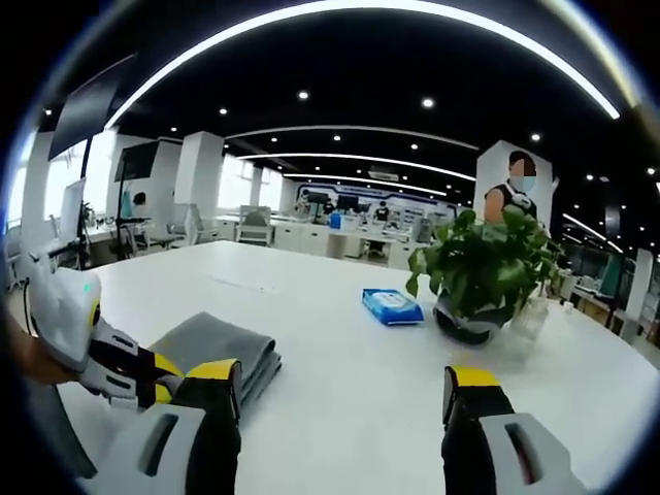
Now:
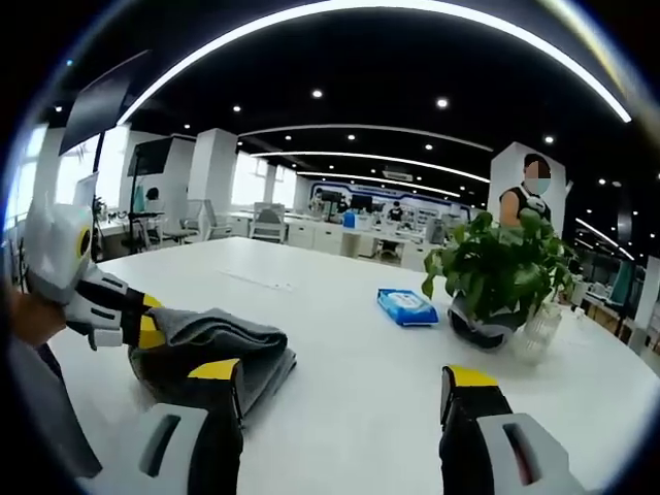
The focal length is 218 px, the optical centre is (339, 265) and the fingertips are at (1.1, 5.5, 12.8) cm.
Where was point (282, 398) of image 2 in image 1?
[269, 399]
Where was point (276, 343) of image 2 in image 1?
[264, 347]
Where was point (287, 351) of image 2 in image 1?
[273, 353]
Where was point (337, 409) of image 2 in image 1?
[324, 409]
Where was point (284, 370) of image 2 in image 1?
[269, 372]
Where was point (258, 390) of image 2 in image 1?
[244, 391]
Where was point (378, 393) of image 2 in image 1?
[364, 392]
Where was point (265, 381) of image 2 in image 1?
[251, 382]
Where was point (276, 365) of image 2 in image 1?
[262, 367]
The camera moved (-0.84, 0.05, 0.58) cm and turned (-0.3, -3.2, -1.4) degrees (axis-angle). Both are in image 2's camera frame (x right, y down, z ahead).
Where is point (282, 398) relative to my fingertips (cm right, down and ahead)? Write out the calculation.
Same point in image 1: (269, 399)
Lens distortion: too large to triangulate
Depth by eye ≈ 22.9 cm
Right of the camera ≈ -7.2 cm
Down from the camera ≈ 16.6 cm
Offset = (right, down, depth) − fingertips = (-7.2, 16.6, 22.9) − (1.1, 5.5, 12.8) = (-8.3, 11.1, 10.1) cm
If I closed now, would that point be between the fingertips? no
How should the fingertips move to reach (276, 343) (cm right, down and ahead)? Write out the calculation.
Same point in image 1: (264, 347)
Lens distortion: small
With the camera's turn undone = (264, 347) rotated by (0.3, 3.2, 1.4) degrees = (276, 343)
Disparity in x = 276 − 276 = 0 px, too small to triangulate
Depth by eye ≈ 27.6 cm
Right of the camera ≈ -8.6 cm
Down from the camera ≈ 10.7 cm
Offset = (right, down, depth) − fingertips = (-8.6, 10.7, 27.6) − (1.1, 5.5, 12.8) = (-9.7, 5.2, 14.8) cm
If I closed now, would that point be between the fingertips? no
